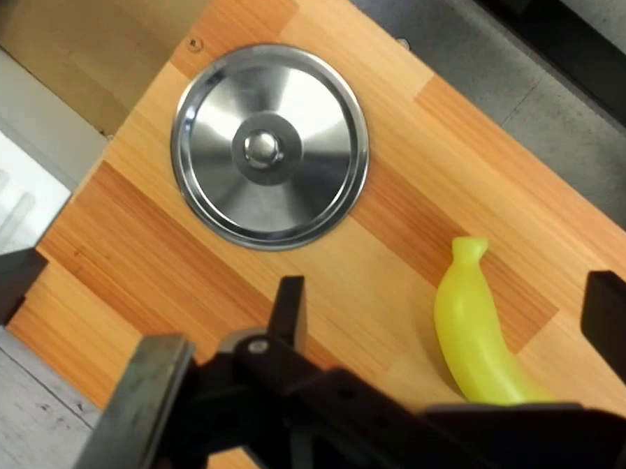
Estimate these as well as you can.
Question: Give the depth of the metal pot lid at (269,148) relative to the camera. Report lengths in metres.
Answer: Depth: 0.256 metres.

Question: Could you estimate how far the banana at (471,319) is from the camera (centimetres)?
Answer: Roughly 22.9 centimetres from the viewpoint.

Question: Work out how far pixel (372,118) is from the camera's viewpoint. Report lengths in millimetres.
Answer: Approximately 247 millimetres.

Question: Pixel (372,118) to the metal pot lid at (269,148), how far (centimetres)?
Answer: Approximately 5.3 centimetres.

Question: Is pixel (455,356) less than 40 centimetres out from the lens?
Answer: yep

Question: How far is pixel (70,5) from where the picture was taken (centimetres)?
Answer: 37.0 centimetres from the camera.

